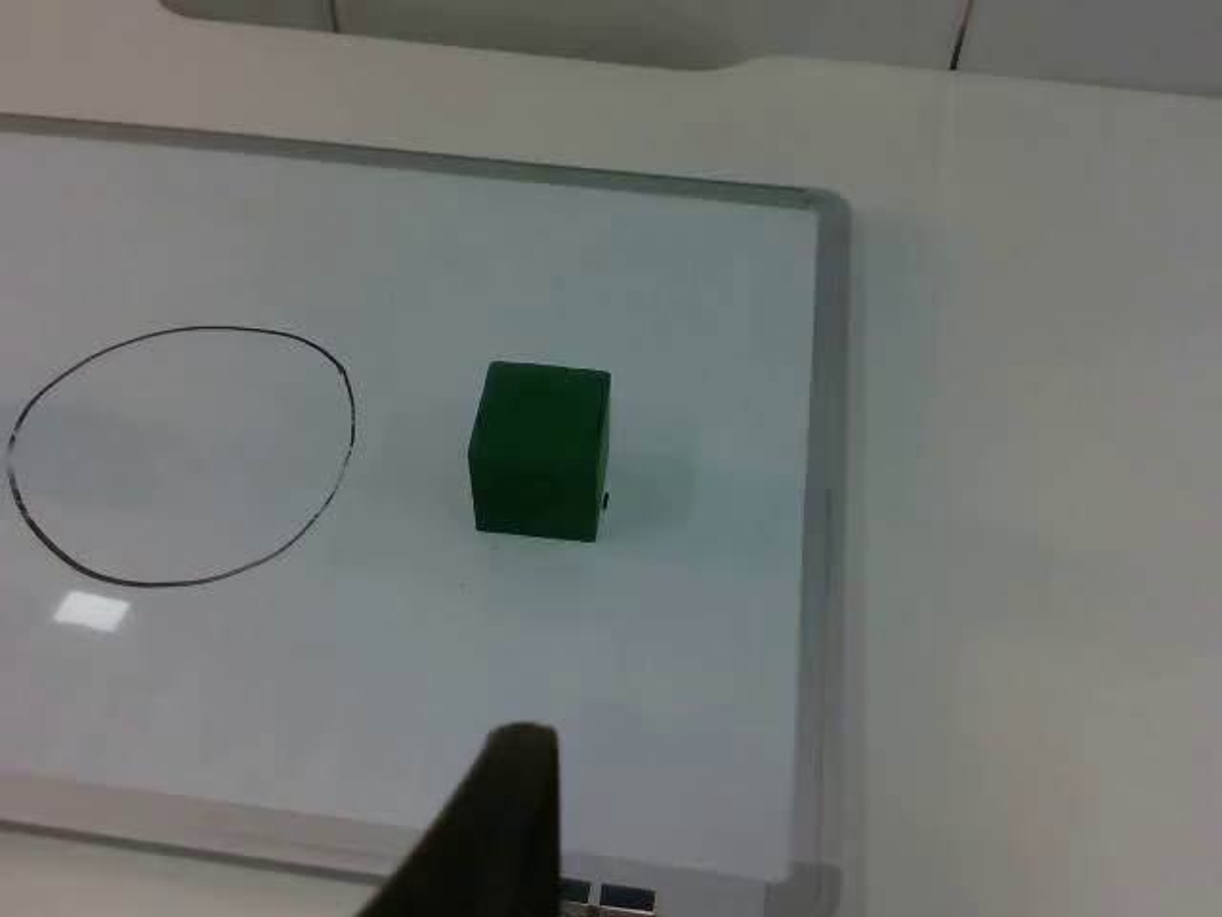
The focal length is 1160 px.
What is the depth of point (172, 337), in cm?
54.3
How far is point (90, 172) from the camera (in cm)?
62.6
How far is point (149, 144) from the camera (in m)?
0.644
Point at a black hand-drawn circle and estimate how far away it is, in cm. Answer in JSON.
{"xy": [79, 564], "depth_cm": 46.0}
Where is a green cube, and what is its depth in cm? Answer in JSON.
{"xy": [537, 453], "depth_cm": 43.1}
